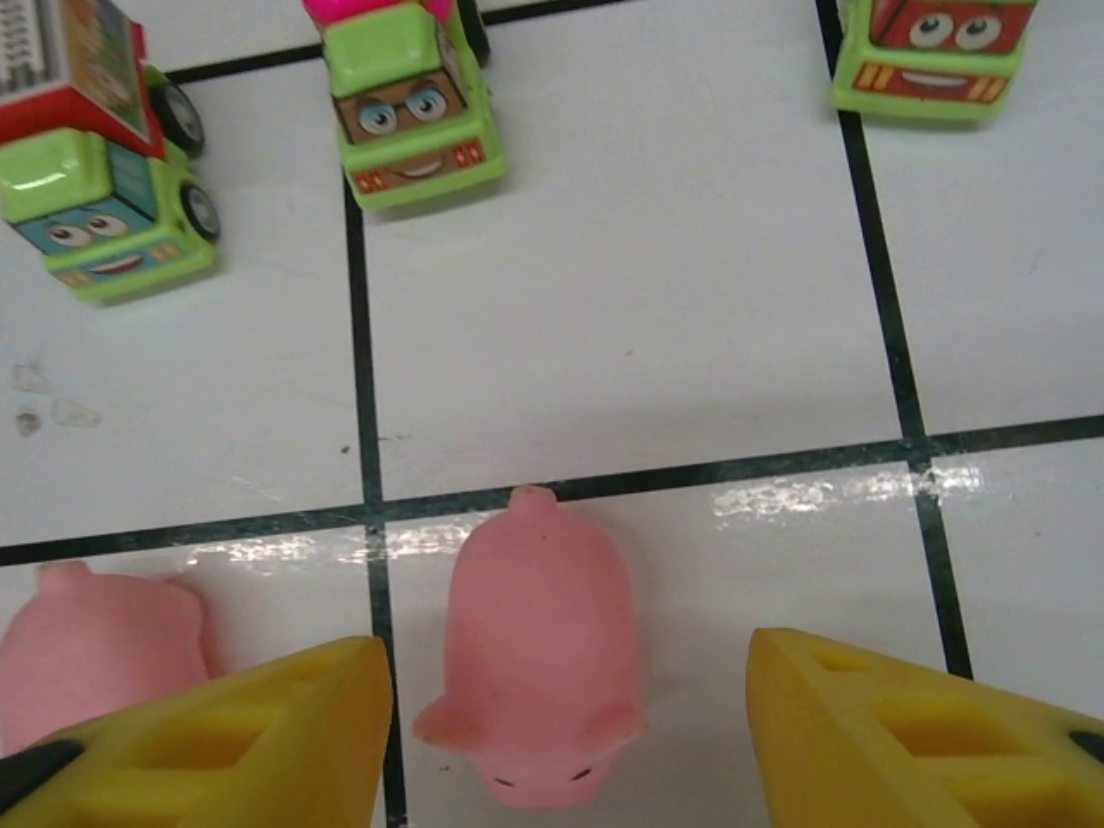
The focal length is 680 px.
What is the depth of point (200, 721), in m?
0.070
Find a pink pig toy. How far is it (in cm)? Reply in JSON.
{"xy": [542, 708], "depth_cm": 9.9}
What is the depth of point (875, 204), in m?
0.127
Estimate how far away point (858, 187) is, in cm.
12.8
